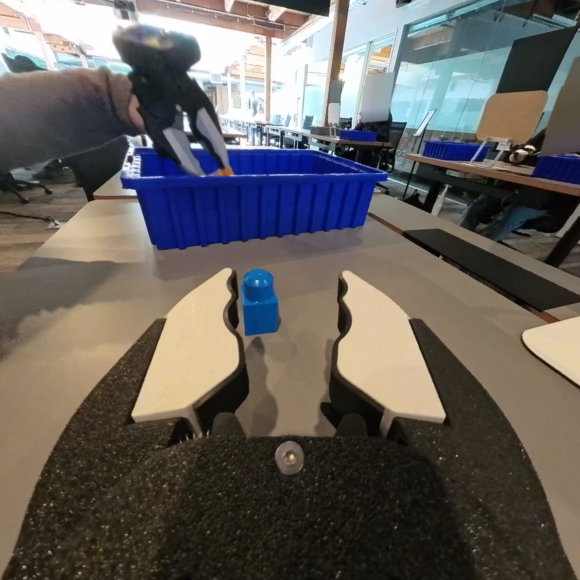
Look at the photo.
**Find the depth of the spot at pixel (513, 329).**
About 0.264 metres.

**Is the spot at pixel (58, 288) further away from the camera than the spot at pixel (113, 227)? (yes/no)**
No.

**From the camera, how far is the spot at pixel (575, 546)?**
About 0.126 metres.

